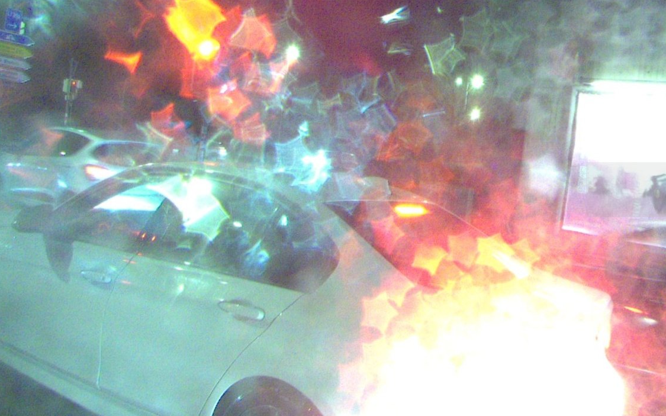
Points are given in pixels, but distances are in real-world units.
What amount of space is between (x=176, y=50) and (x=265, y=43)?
19572 millimetres

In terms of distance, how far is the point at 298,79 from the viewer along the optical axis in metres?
76.3

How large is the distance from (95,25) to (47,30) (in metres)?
35.5

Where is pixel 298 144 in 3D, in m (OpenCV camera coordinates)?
(-4.05, -7.43, 70.67)

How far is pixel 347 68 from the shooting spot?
28721 mm

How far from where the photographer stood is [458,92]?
37.7 m

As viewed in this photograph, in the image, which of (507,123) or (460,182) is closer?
(460,182)

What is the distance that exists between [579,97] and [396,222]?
864cm

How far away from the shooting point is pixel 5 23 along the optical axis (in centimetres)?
2560

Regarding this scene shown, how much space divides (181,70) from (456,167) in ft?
157

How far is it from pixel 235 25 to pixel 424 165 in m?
50.5

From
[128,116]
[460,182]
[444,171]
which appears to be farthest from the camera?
[128,116]

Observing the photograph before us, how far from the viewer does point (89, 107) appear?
54512mm

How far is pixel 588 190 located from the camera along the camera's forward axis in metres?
10.2

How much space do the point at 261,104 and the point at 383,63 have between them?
41.0 metres

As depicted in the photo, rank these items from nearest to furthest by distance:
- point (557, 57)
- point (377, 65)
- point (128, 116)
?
point (557, 57)
point (377, 65)
point (128, 116)

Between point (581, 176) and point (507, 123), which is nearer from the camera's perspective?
point (581, 176)

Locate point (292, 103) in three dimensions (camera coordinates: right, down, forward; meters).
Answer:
(-5.11, -13.03, 75.48)

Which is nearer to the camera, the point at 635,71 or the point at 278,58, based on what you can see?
the point at 635,71

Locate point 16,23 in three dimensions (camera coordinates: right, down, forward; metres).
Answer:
(-13.21, -7.51, 25.88)

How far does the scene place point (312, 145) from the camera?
71212 millimetres

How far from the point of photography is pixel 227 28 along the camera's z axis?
6452 cm

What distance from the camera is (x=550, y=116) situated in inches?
420
